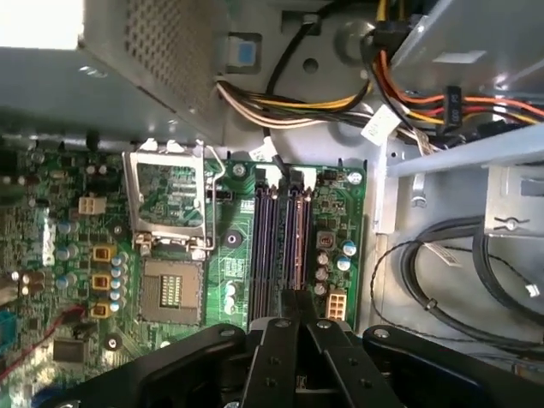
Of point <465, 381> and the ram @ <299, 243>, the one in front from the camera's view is point <465, 381>.
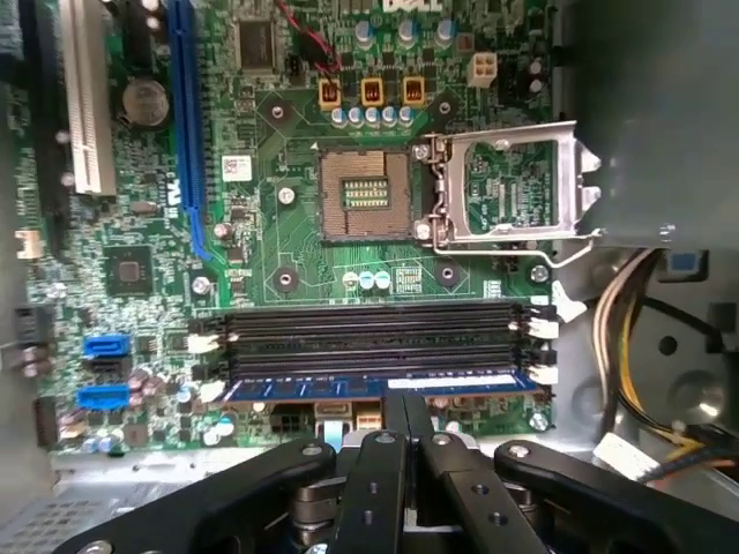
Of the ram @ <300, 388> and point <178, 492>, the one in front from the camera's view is point <178, 492>.
